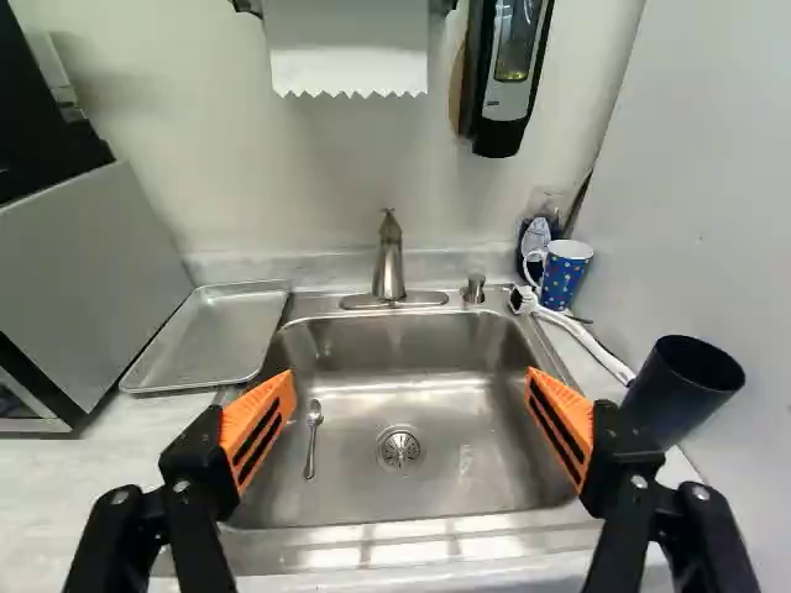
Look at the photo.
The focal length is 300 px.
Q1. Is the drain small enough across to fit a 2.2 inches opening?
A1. No.

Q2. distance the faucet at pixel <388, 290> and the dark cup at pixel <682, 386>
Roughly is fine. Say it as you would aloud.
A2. Nineteen inches.

